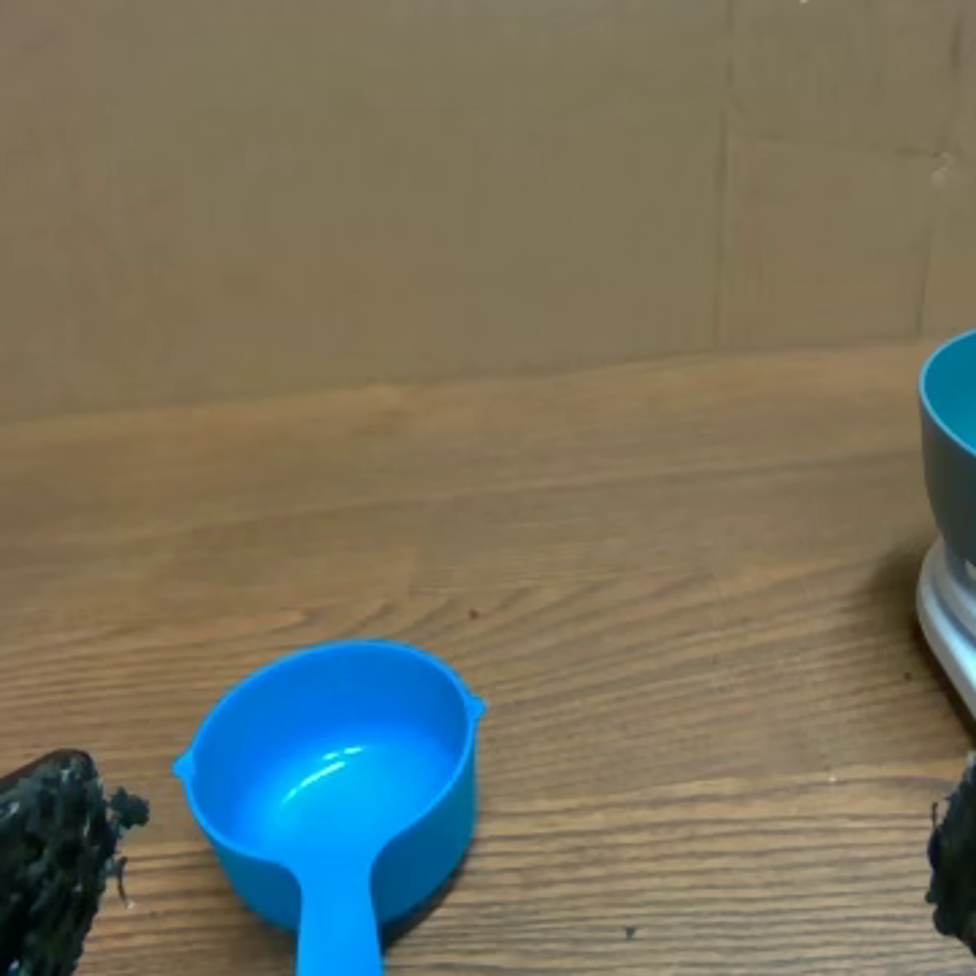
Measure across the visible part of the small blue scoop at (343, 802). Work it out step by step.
Real size: about 8.4 cm
Edges: (235, 886), (478, 699)
Size in pixels = sqrt((478 - 235)^2 + (886 - 699)^2) = 307 px
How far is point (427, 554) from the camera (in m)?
0.427
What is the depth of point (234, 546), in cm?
44.7
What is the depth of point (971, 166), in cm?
57.6
